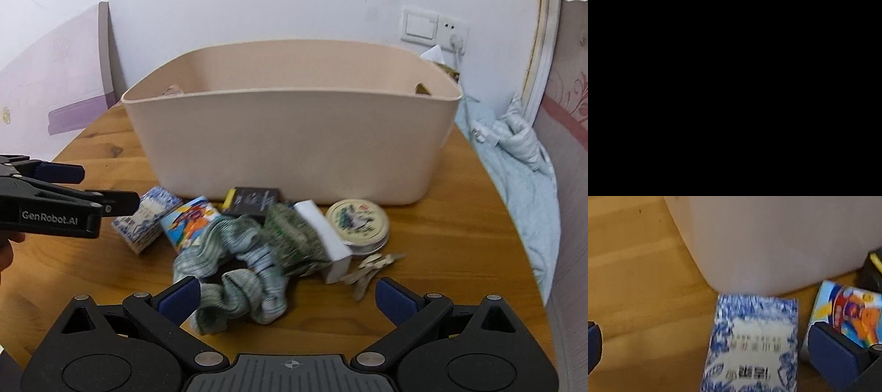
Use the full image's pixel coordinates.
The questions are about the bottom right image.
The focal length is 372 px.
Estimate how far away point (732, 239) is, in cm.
18.5
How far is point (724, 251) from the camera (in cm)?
19.5
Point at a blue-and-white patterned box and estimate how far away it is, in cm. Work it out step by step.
Position in the image: (752, 360)
Edges: (707, 350), (797, 358)
Size in pixels = sqrt((797 - 707)^2 + (358 - 350)^2) = 90 px
Actual size ≈ 4.7 cm
Depth = focal length * actual size / size in pixels = 372 * 4.7 / 90 = 19.4 cm
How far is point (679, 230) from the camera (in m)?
0.27
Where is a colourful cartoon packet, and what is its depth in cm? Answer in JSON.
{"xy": [866, 318], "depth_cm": 19.2}
